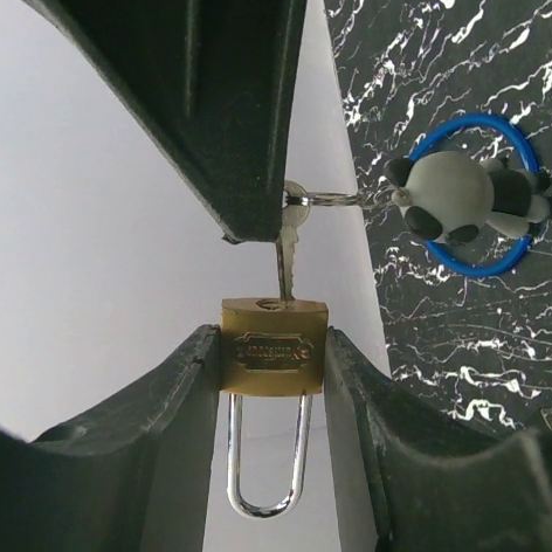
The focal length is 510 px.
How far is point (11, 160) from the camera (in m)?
0.687
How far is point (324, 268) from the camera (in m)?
0.802
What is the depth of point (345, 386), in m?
0.100
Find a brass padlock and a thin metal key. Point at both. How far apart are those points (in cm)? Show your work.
Brass padlock: at (271, 329), depth ≈ 13.7 cm
Thin metal key: at (296, 212), depth ≈ 13.5 cm
Difference across the image ≈ 3.2 cm
Depth difference = 13.7 - 13.5 = 0.2 cm
Distance = √(difference across the image² + depth difference²) = √(3.2² + 0.2²) = 3.2 cm
